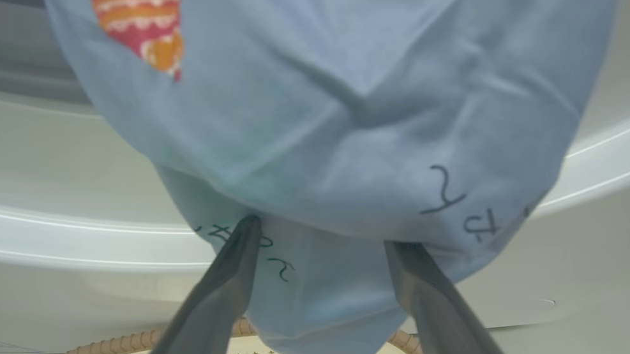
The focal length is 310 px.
Q1. Can you estimate how far the spot at pixel (607, 343) is from the spot at pixel (602, 136)?
1: 101 mm 2: 437 mm 3: 210 mm 4: 49 mm
A1. 2

Q2. The spot at pixel (577, 350) — depth?
1: 770 mm 2: 1615 mm 3: 175 mm 4: 367 mm
A2. 4

Q3. What's the depth of the spot at pixel (502, 296) in this frame?
1: 652 mm 2: 243 mm 3: 398 mm
A3. 2

Q4. How far from the camera would you say the spot at pixel (602, 136) is?
1: 230 mm 2: 117 mm 3: 60 mm
A4. 2

Q5. Give me the depth of the spot at pixel (6, 49).
1: 58 mm 2: 82 mm
A5. 2

Q6. Tell me: the spot at pixel (607, 343) or the spot at pixel (519, 250), which is nearer the camera?
1: the spot at pixel (519, 250) 2: the spot at pixel (607, 343)
A6. 1

Q7. Can you tell how far the spot at pixel (567, 249) is from the camera?
1: 82 mm 2: 323 mm 3: 643 mm 4: 162 mm
A7. 4

